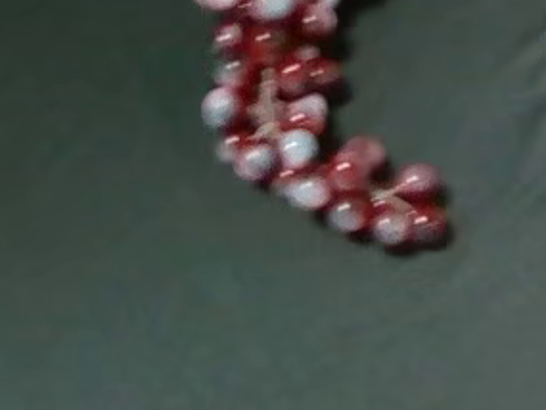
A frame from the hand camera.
(1) I want to know how far pixel column 347, row 303 is from the camera. (Unit: centimetres)
Solution: Close to 53 cm.
(2) How far does the camera sit from pixel column 500, row 386 (centimetres)?
Solution: I'd say 52 cm.
(3) What's the distance from my viewpoint to pixel column 238, row 219 (centimetres)?
Solution: 55 cm or so.
(4) Along the viewing direction, how far away is pixel column 173, row 397 (centimetres)?
Solution: Somewhere near 51 cm.
